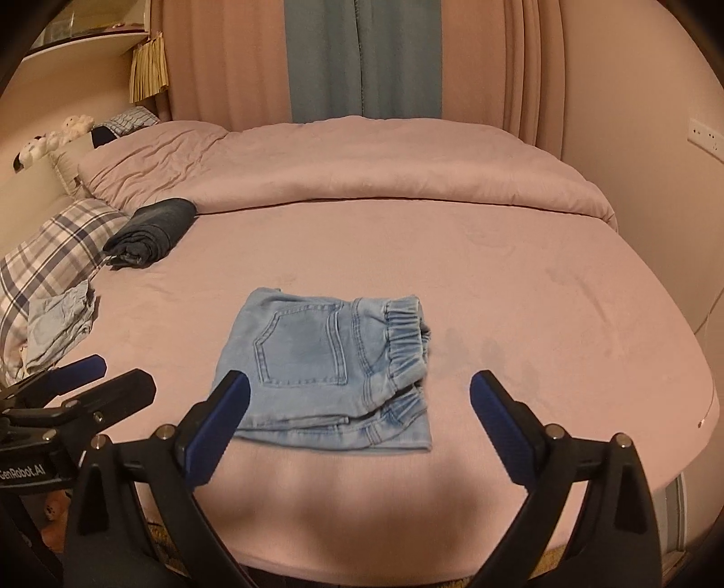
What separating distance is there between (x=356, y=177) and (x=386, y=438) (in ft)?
1.82

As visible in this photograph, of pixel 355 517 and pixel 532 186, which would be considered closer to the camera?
pixel 355 517

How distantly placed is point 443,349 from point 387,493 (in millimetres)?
177

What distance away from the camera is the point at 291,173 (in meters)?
0.62

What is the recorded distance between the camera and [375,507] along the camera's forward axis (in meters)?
0.19

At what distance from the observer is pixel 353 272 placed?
0.43 metres

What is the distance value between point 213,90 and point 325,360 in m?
1.60

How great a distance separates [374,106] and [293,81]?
429 mm

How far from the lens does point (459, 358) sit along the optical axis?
0.30 meters

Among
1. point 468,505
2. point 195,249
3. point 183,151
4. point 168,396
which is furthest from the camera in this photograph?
point 183,151

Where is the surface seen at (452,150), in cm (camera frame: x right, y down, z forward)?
(27.4, -43.9, 71.3)

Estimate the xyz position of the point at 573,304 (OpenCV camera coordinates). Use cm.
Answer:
(33.3, 1.2, 34.0)

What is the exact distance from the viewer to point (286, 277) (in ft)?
1.41

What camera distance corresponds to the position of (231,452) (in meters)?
0.23

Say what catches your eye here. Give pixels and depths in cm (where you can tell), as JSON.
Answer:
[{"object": "pink duvet", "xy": [362, 168], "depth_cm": 61.4}, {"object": "dark blue rolled denim garment", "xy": [154, 231], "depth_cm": 50.4}, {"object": "folded pants", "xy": [326, 371], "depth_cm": 28.2}, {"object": "pillow", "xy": [54, 253]}, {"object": "bed", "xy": [498, 281], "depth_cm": 39.7}]

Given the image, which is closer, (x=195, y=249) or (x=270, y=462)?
(x=270, y=462)

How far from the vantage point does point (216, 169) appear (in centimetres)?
77.6

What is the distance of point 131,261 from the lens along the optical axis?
0.48 metres
